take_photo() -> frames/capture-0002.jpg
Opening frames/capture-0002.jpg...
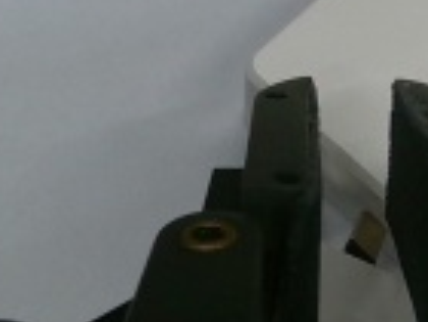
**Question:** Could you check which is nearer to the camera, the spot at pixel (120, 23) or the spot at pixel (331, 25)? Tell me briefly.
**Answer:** The spot at pixel (331, 25) is closer to the camera.

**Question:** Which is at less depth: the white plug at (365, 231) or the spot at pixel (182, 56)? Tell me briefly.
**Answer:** The white plug at (365, 231), I think.

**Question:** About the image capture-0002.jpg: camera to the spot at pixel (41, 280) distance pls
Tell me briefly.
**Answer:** Approximately 13.8 cm.

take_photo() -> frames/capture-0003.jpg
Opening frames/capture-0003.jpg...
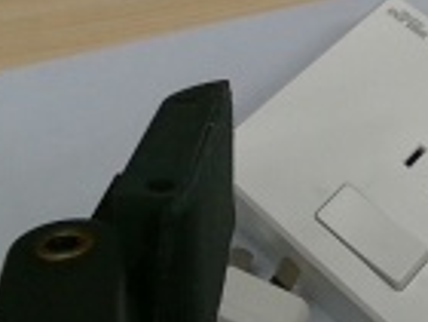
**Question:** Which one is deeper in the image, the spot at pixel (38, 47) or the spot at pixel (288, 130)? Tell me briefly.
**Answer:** The spot at pixel (38, 47) is further.

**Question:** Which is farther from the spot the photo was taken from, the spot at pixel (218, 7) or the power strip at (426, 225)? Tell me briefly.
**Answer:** That would be the spot at pixel (218, 7).

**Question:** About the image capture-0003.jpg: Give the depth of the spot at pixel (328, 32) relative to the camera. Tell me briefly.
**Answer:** It's roughly 22.9 cm from the lens.

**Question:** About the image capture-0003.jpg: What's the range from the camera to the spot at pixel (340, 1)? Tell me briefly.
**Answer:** 23.5 cm from the camera.

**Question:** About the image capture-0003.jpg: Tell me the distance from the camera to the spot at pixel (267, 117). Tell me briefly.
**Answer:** Roughly 18.8 cm from the viewpoint.

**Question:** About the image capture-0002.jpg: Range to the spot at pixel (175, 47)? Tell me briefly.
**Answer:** It's roughly 15.4 cm from the lens.

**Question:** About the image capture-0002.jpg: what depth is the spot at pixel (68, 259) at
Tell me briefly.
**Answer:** Estimated at 13.9 cm.

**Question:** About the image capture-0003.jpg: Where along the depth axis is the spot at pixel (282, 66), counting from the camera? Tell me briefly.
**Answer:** Close to 22.4 cm.

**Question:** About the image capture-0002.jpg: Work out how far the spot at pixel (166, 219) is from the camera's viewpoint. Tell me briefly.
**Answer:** It's about 14.0 cm away.

